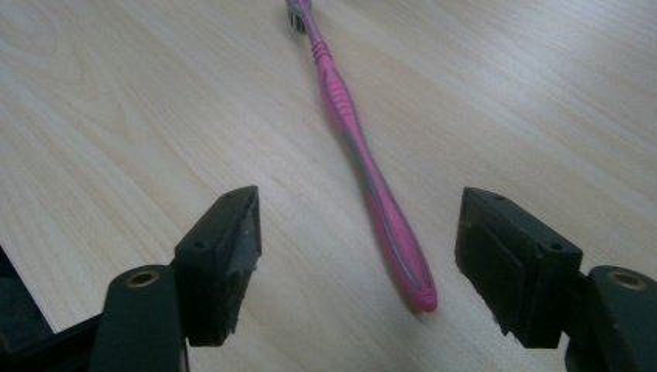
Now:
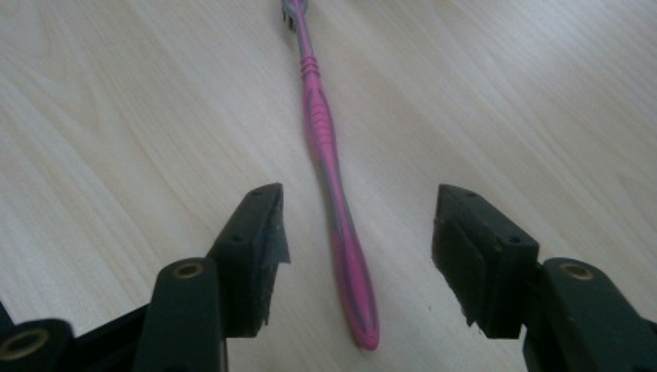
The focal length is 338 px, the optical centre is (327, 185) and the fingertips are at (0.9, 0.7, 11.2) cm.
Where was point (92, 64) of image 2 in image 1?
[120, 83]
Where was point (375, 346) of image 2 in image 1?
[434, 305]
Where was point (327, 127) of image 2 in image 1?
[346, 101]
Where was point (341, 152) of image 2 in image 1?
[364, 126]
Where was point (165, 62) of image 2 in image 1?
[185, 73]
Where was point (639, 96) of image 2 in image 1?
out of view
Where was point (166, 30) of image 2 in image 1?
[181, 44]
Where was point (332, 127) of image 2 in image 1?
[352, 102]
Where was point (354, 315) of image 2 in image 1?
[404, 274]
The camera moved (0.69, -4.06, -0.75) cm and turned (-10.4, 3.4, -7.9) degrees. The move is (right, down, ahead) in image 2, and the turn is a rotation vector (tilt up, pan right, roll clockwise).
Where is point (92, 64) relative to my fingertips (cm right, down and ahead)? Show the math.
In image 1: (120, 83)
Lens distortion: small
Without the rotation = (120, 83) rotated by (10.4, -3.4, 7.9) degrees = (94, -28)
Disparity in y = -28 - 64 = -92 px
Pixels from centre = -28 - 185 = -213 px
Depth = (focal length × move down - pixels from centre × move ahead) / disparity = (338 × (-4.06) - (-213) × (-0.75)) / (-92) = (-1372.28 - 159.75) / (-92) = -1532.03 / (-92) = 16.7 cm
Right of the camera ≈ -11.8 cm
Down from the camera ≈ -6.0 cm
From the fingertips = (right, down, depth) - fingertips = (-11.8, -6.0, 16.7) - (0.9, 0.7, 11.2) = (-12.7, -6.7, 5.5) cm
Would closing now pinch that exact spot? no
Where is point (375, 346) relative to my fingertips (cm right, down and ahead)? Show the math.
In image 1: (434, 305)
Lens distortion: small
Without the rotation = (434, 305) rotated by (10.4, -3.4, 7.9) degrees = (396, 249)
Disparity in y = 249 - 346 = -97 px
Pixels from centre = 249 - 185 = 64 px
Depth = (focal length × move down - pixels from centre × move ahead) / disparity = (338 × (-4.06) - 64 × (-0.75)) / (-97) = (-1372.28 - (-48)) / (-97) = -1324.28 / (-97) = 13.7 cm
Right of the camera = (x - centre x) × depth / focal length = (375 - 327) × 13.7 / 338 = 1.9 cm
Down from the camera = (y - centre y) × depth / focal length = (346 - 185) × 13.7 / 338 = 6.5 cm
From the fingertips = (right, down, depth) - fingertips = (1.9, 6.5, 13.7) - (0.9, 0.7, 11.2) = (1.0, 5.8, 2.5) cm
Would closing now pinch that exact spot? no
